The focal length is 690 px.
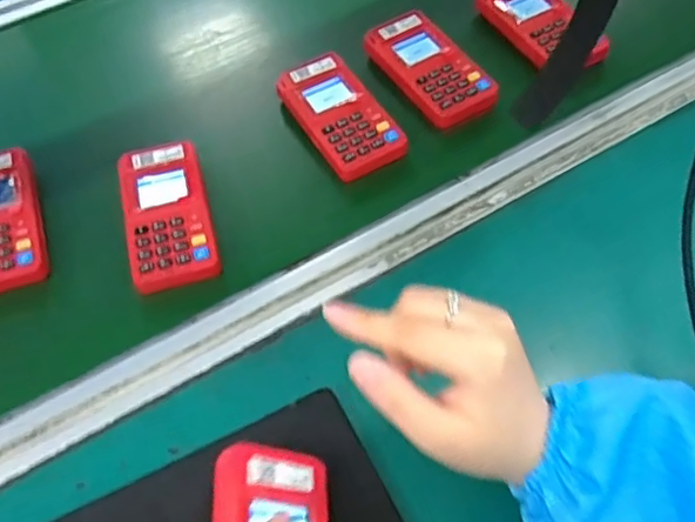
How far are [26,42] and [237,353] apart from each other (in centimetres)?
139.3

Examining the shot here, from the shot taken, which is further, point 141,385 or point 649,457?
point 141,385

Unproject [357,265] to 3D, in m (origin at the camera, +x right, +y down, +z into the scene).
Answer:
(0.007, 0.003, 0.495)

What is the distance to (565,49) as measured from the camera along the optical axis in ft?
1.324

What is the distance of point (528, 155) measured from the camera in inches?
21.63

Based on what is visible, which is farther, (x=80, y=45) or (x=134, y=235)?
(x=80, y=45)

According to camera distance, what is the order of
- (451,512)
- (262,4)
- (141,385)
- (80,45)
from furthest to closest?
1. (262,4)
2. (80,45)
3. (141,385)
4. (451,512)

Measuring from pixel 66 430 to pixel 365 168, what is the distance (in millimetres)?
283

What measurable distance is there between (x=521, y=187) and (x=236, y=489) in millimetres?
312

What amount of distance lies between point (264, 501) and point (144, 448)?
10.7 cm

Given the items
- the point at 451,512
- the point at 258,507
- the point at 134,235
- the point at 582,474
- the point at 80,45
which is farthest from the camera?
the point at 80,45

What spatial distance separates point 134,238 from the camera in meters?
0.496

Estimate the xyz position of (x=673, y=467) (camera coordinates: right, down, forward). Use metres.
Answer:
(0.150, 0.095, 0.320)

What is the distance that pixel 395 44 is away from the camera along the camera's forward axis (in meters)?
0.601

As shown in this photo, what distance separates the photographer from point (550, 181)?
0.526 meters

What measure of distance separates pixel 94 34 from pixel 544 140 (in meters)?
1.495

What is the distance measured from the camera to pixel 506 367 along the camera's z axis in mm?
313

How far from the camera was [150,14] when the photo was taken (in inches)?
71.93

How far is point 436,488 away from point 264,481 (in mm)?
103

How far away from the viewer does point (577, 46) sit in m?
0.398

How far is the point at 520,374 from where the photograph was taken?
327mm

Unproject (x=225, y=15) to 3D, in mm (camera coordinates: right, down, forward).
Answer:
(-353, -710, 1996)

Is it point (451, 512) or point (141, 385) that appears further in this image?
point (141, 385)
